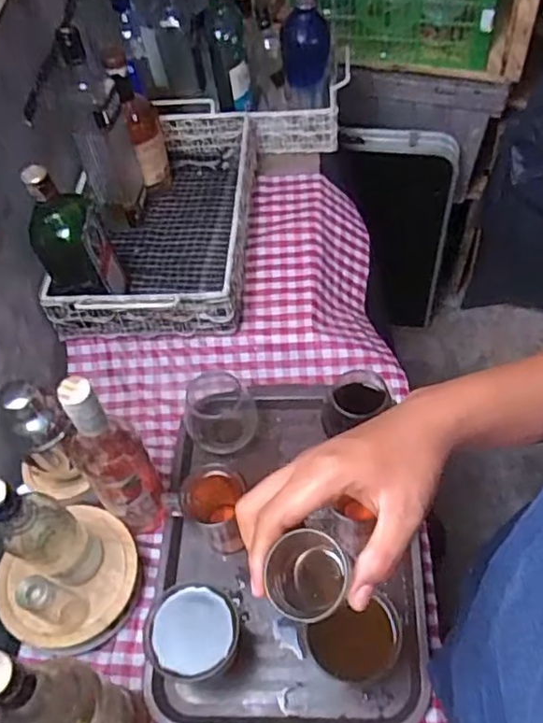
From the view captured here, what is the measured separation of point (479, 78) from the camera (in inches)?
50.13

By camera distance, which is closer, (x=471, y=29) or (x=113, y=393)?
(x=113, y=393)

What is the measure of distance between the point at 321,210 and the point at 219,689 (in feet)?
2.300

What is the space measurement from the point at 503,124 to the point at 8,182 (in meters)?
1.042

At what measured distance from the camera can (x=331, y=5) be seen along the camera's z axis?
1250mm

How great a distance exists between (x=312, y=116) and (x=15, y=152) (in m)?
0.479

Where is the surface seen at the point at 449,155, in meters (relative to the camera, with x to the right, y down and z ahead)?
(0.395, -0.445, 1.363)

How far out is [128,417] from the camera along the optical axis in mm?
860

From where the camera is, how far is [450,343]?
173.8cm

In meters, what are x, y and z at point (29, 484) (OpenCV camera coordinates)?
(-0.276, 0.145, 0.721)

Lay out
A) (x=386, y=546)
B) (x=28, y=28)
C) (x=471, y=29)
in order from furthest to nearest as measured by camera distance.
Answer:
(x=471, y=29) > (x=28, y=28) > (x=386, y=546)

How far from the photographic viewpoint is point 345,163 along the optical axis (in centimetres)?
135.2

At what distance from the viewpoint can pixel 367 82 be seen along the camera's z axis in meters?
1.324

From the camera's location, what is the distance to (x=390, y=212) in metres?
1.473

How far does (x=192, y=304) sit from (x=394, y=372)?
0.292 m

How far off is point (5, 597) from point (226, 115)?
784mm

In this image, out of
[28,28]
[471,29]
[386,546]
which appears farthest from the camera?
[471,29]

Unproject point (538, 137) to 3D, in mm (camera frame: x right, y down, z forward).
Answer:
(579, -475, 1330)

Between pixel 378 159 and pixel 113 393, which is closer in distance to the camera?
pixel 113 393

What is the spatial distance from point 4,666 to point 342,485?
264 mm

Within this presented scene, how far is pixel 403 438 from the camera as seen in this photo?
35.6cm

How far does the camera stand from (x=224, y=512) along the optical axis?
725mm

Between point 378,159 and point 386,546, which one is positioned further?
point 378,159
